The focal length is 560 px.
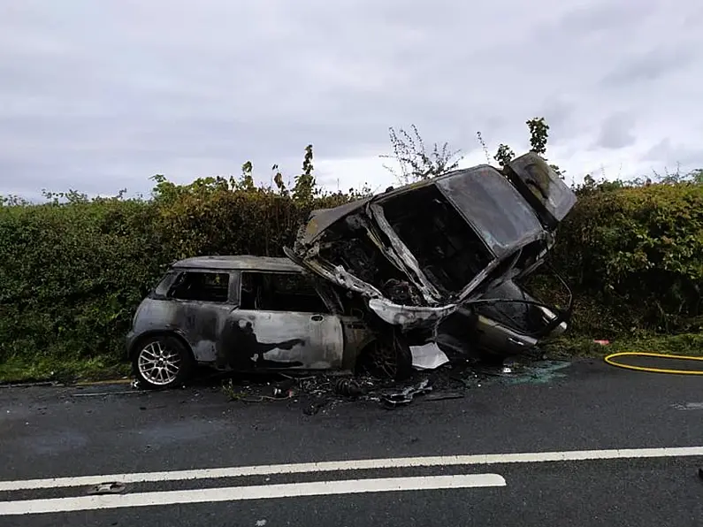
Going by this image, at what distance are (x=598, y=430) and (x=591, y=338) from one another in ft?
12.2

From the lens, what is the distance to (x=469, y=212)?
20.2ft

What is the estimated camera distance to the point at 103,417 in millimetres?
5570

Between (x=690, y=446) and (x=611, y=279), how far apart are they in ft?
14.5

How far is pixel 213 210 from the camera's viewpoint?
8.44m

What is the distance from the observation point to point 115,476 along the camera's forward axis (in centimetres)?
418

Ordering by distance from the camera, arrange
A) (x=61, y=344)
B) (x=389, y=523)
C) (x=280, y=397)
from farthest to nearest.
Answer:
(x=61, y=344), (x=280, y=397), (x=389, y=523)

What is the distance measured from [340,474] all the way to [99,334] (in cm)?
527

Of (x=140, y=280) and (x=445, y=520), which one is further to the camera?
(x=140, y=280)

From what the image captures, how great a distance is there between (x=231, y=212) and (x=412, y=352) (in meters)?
3.73

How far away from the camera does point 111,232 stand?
28.5ft

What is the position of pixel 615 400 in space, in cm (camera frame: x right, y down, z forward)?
(264, 136, 562)

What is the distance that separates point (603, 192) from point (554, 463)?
5.97 metres

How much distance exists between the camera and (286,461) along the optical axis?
435 cm

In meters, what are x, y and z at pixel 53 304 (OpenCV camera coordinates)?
(-4.35, 0.60, 8.23)

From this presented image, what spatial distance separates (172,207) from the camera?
28.2 ft

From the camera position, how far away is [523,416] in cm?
518

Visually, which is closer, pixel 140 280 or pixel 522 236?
pixel 522 236

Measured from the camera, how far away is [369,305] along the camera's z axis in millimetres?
5812

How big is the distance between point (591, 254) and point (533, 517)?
6048 millimetres

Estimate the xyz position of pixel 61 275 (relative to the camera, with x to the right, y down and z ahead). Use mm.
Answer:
(-4243, 175, 8242)

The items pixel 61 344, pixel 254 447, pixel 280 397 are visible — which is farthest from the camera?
pixel 61 344

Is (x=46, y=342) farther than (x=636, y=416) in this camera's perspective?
Yes
